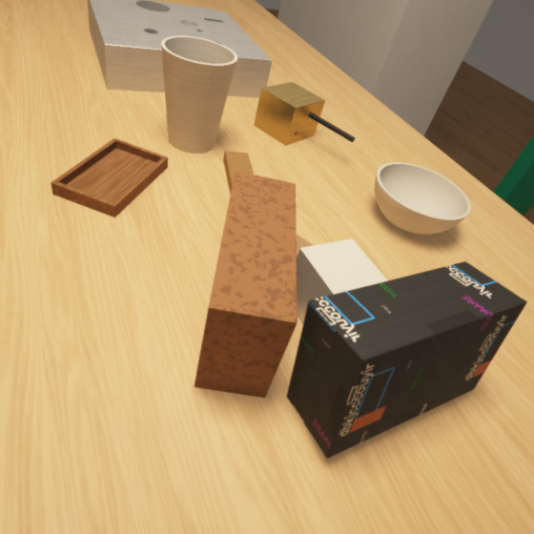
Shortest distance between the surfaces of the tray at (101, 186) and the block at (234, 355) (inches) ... 4
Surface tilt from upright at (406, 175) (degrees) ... 19
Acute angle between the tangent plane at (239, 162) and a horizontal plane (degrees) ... 0
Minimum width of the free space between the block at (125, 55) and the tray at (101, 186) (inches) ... 6
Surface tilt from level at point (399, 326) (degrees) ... 11
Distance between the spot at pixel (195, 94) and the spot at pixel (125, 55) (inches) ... 7
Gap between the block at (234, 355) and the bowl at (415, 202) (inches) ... 5
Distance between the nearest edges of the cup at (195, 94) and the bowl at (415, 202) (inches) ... 7
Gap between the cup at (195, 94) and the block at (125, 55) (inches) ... 4
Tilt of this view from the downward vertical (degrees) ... 47
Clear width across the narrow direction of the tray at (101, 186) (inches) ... 2
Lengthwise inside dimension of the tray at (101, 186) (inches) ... 3
